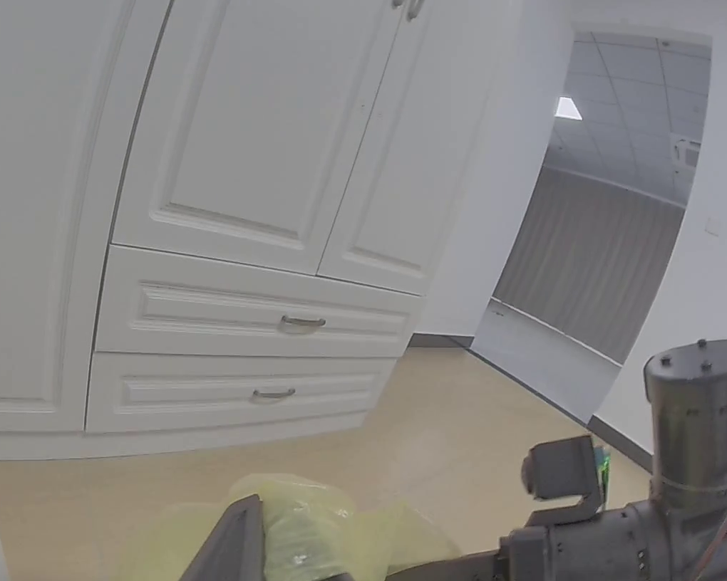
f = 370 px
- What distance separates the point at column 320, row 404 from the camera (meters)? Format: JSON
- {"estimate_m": 0.917}
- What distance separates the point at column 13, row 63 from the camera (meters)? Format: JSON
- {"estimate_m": 0.274}
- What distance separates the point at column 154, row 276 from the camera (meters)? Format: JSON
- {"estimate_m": 0.508}
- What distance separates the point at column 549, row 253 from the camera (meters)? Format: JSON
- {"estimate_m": 6.672}
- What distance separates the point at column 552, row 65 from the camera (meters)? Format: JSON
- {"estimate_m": 2.149}
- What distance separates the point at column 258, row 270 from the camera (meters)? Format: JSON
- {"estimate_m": 0.635}
